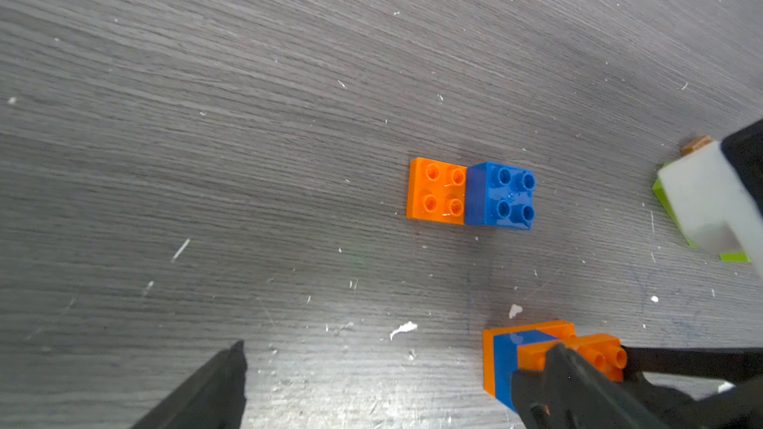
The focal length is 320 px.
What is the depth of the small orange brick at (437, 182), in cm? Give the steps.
Actual span ≈ 3.2 cm
Edge pixels: (435, 221), (439, 161)
Apparent span = √((439 - 435)² + (221 - 161)²) = 60 px
Distance from the camera = focal length × actual span / apparent span = 320 × 3.2 / 60 = 17.1 cm
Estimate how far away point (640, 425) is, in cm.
6.4
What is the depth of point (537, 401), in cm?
13.9
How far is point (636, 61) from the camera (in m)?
0.282
